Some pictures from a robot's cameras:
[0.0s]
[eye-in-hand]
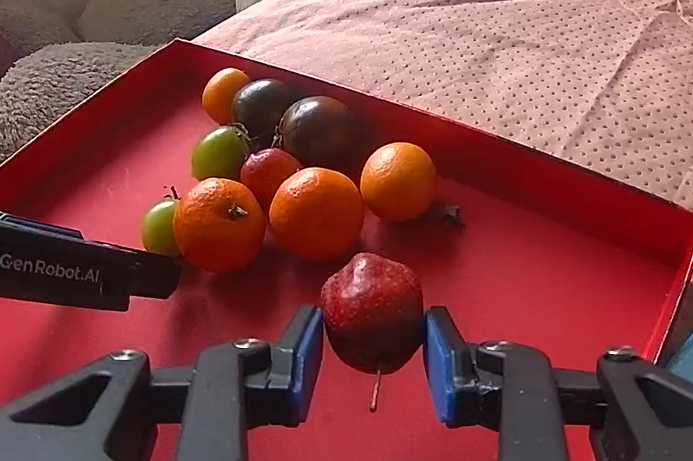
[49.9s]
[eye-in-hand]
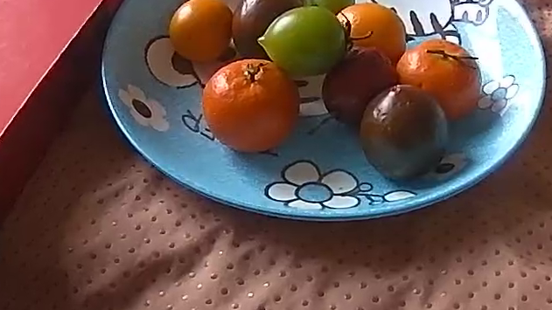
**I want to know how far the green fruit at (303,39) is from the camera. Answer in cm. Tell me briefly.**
About 26.5 cm from the camera.

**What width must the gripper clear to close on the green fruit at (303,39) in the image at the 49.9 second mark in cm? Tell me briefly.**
Close to 3.2 cm.

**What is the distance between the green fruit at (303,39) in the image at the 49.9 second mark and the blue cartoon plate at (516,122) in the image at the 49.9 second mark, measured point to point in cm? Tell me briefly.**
9.6 cm

